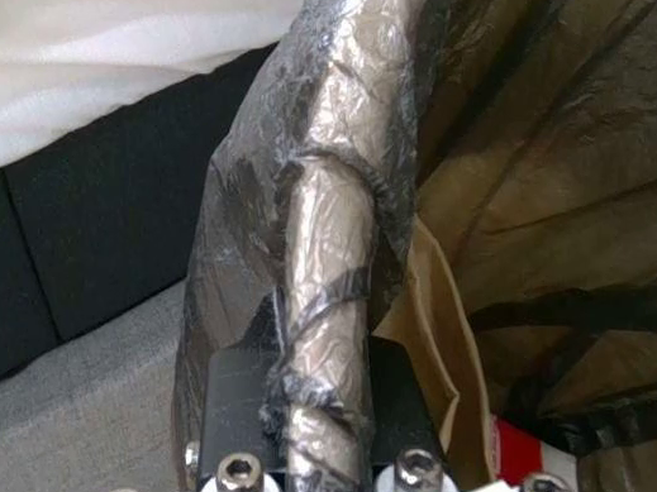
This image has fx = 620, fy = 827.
Q1. Could you estimate how far point 122,411 is from the camera? I need it in m. Round it. Digits only.
A1. 0.46

Q2. From this vantage point, how far off is point 156,371? I need it in m. Round it. Digits only.
A2. 0.47

Q3. Give the depth of point 98,445 relative to the camera. I need it in m. Round it. Digits only.
A3. 0.47

Q4. Of the two, point 27,114 and point 56,296, which one is farther back?
A4. point 56,296

